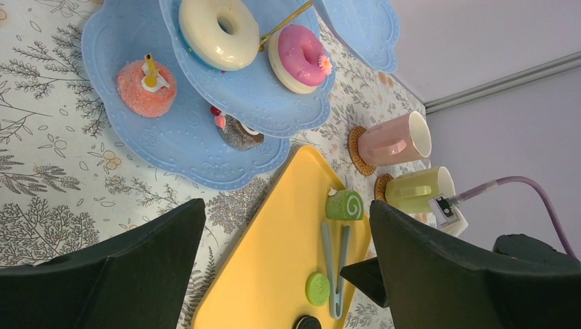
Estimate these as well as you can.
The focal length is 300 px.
Operator: Which way would you flick the pink pastry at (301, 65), left or right from the camera's view, to shrink its gap to the pink mug?
Robot: right
Operator: Suppose the picture is mirrored left-to-right. Is the white doughnut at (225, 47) then to the left or right of the pink mug?
Robot: right
Operator: With equal real widths, which would appear narrower in the image: the pink mug or the white doughnut?
Robot: the pink mug
Operator: Which fits the blank to make this false, closer to or farther from: 'the pink mug is ___ the camera than the pink pastry'?
Robot: closer to
Operator: Would you disagree or agree with calling it a mistake to say the white doughnut is left of the gripper from the camera's view?
Robot: disagree
